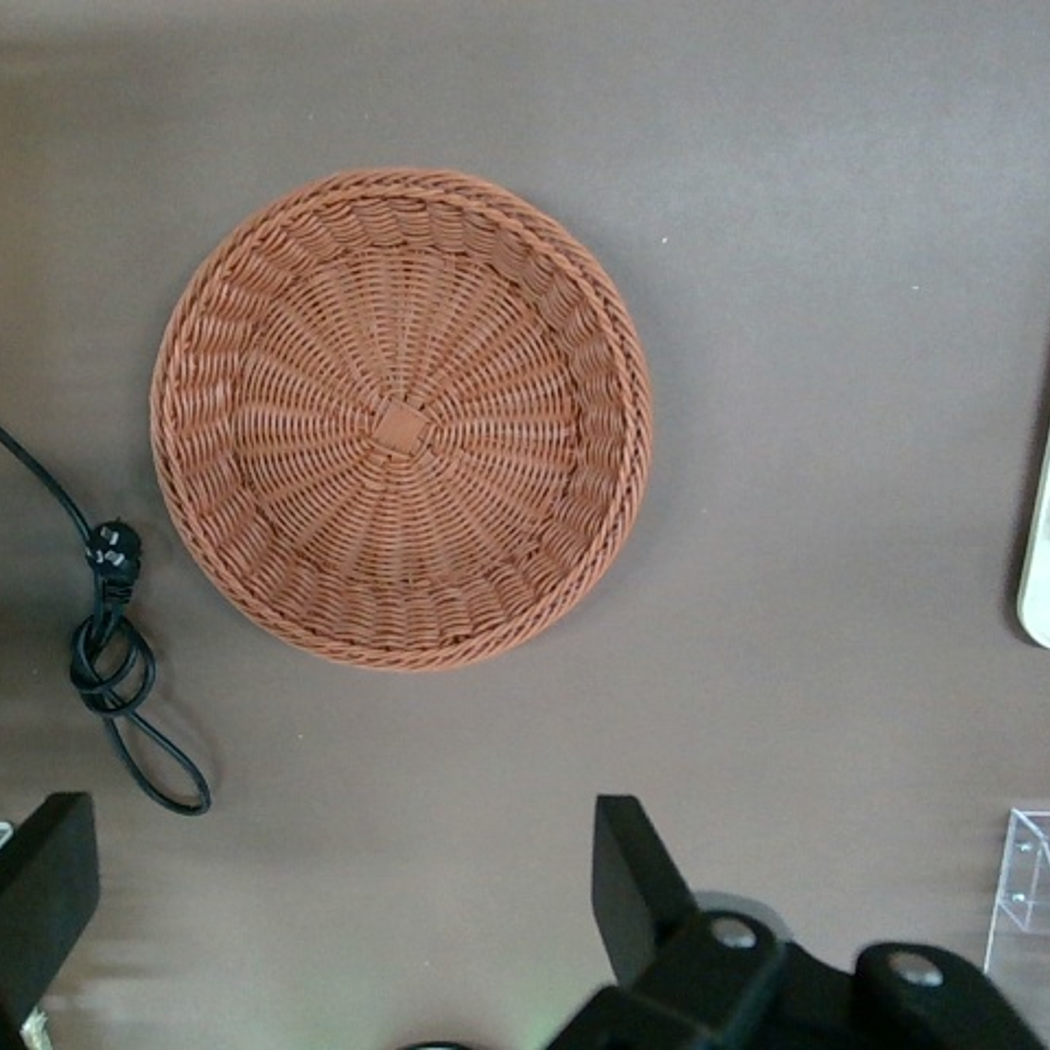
Can you estimate how wide the basket actually is?
Roughly 29.1 centimeters.

Can you tell how far the basket is from the camera?
Roughly 52.4 centimeters.

